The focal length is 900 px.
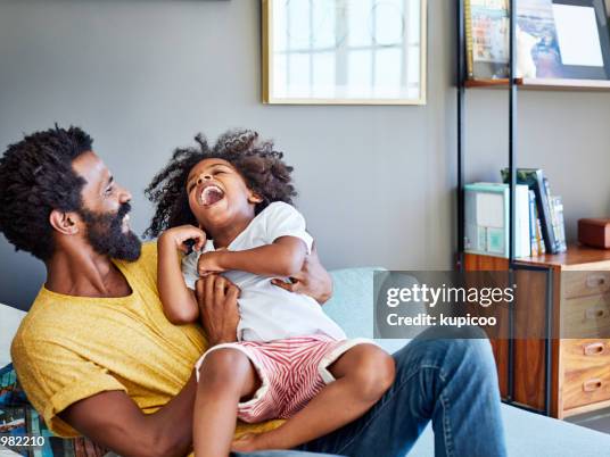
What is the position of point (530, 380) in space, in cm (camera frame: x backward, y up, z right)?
(-301, -51, 76)

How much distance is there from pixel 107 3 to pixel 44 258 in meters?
0.88

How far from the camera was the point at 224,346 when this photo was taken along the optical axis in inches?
67.9

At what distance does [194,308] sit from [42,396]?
1.17 ft

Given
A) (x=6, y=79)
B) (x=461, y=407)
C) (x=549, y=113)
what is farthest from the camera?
(x=549, y=113)

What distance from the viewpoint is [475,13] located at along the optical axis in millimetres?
3051

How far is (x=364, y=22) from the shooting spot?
2870 mm

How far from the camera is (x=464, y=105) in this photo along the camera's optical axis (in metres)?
3.15

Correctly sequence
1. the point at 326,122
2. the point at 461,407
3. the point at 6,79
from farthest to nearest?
the point at 326,122, the point at 6,79, the point at 461,407

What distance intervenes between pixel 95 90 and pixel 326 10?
0.78 m

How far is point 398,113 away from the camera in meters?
2.99

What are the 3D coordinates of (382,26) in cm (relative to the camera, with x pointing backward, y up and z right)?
(-291, 65, 25)

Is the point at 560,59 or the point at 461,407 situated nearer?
the point at 461,407

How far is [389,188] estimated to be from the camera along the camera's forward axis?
9.88 ft

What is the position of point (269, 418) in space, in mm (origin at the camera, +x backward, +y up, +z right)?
(-1817, -384, -72)

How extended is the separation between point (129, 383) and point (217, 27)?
4.01 ft

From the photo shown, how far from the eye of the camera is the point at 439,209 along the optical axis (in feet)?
10.3

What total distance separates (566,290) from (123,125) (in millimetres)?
1514

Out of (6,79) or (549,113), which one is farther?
(549,113)

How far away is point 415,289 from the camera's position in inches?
119

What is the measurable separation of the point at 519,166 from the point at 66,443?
2.08 metres

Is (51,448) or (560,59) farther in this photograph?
(560,59)

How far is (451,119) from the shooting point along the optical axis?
3122 millimetres
